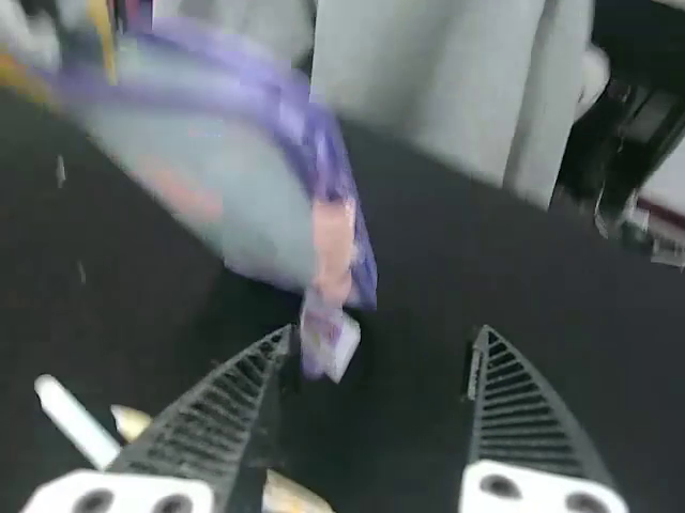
Say which is more distant from the camera: the surface at x=168, y=362 or the surface at x=419, y=189. The surface at x=419, y=189
please estimate depth for the surface at x=178, y=345 30.2 cm
Can you estimate how far the surface at x=153, y=377 is from the surface at x=556, y=298? 27.9 cm
Need depth of the surface at x=556, y=298 from the camera. 35.4 cm
How far off is the surface at x=153, y=377 from whoever took this picture? 28.8 cm
Check: the surface at x=131, y=213 nearer than 10 cm to camera? True or false? False
Tell me how far into the scene the surface at x=269, y=307 sits, measured from the camera. 32.6 cm
